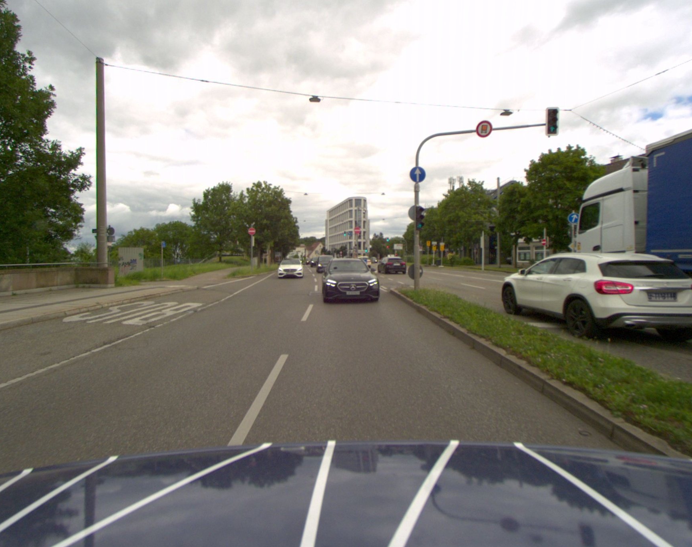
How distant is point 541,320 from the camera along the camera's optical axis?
766 centimetres

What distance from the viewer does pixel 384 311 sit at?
440 inches

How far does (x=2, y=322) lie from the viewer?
8.30m

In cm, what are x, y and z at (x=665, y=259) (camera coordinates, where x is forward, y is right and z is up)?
(820, 692, 32)

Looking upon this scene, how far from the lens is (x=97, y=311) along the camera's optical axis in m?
10.4

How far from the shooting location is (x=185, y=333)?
8325 millimetres

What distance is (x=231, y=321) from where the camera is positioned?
32.1ft

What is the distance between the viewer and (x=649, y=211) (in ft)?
28.0

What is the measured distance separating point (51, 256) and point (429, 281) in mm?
20345

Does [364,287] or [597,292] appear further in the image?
[364,287]

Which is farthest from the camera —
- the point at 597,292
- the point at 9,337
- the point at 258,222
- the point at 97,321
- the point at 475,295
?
the point at 258,222

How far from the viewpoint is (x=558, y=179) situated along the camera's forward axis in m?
31.3

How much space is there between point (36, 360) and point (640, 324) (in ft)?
30.7

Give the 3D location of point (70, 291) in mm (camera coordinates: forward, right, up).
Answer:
(14929, -11680, -755)

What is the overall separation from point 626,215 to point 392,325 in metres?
6.44

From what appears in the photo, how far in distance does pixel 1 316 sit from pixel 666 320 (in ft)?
44.8

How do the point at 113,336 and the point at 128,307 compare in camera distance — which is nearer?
the point at 113,336

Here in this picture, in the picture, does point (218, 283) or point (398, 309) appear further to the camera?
point (218, 283)

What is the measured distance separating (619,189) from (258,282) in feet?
62.4

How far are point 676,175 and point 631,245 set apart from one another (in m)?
1.77

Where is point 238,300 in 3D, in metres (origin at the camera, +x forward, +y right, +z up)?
(14.33, -4.32, -1.06)

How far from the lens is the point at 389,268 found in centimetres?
2861

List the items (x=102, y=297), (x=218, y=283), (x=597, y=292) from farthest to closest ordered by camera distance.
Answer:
(x=218, y=283), (x=102, y=297), (x=597, y=292)
